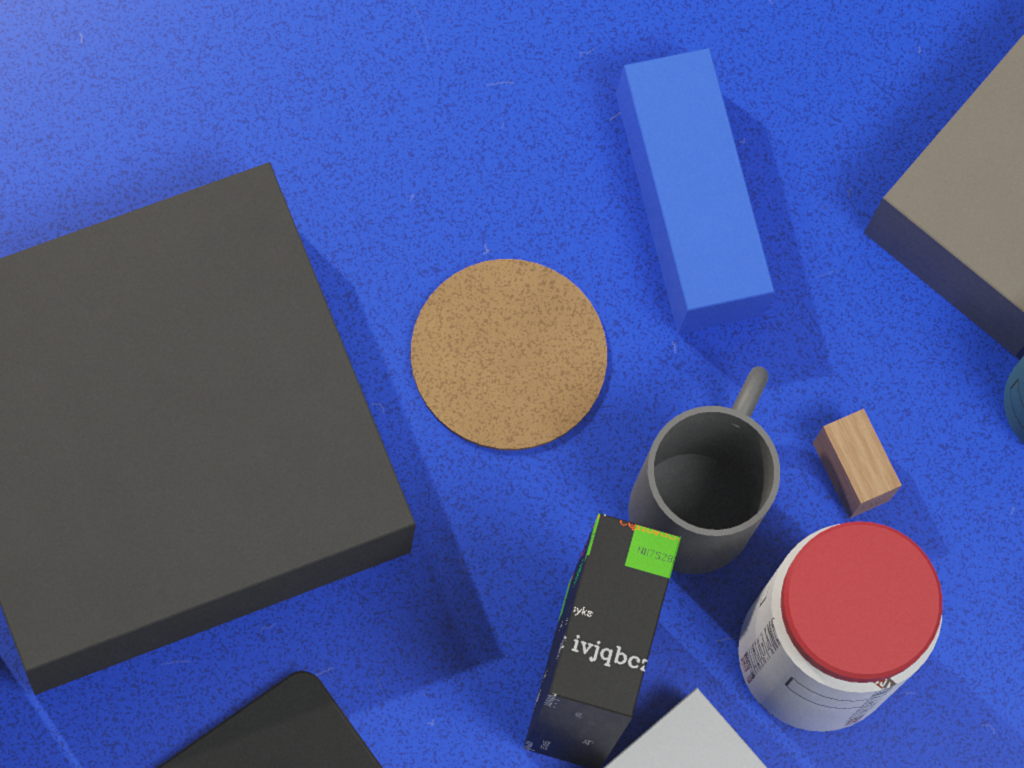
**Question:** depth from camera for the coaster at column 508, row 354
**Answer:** 177 centimetres

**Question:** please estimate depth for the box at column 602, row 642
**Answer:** 156 centimetres

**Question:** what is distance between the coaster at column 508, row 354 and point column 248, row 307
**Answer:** 15 centimetres

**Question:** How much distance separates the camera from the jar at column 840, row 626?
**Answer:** 160 centimetres

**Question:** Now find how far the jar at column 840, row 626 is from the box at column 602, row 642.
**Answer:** 12 centimetres

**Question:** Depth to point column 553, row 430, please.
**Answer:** 176 centimetres

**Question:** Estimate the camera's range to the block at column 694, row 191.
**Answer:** 175 centimetres

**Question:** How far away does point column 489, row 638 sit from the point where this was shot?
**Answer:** 173 centimetres

